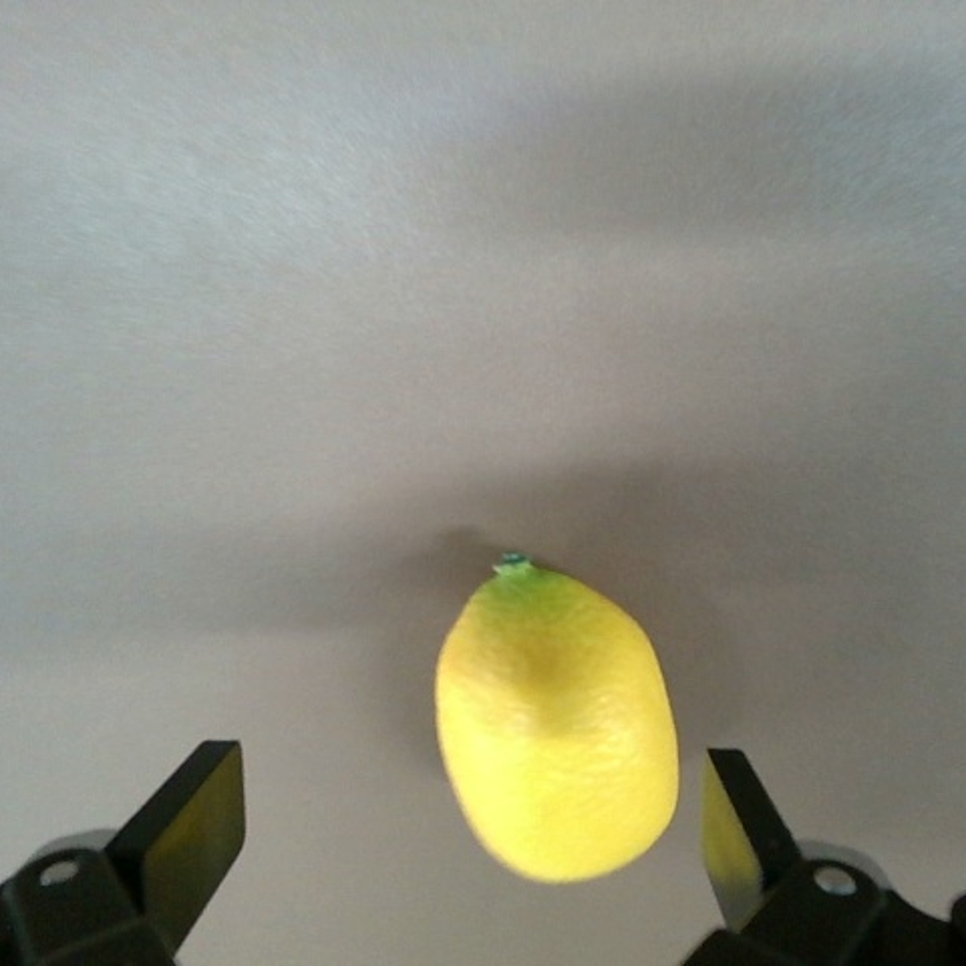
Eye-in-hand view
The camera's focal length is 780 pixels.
length (the lemon at (x=554, y=719)): 0.083 m
gripper opening for the lemon at (x=554, y=719): 0.058 m
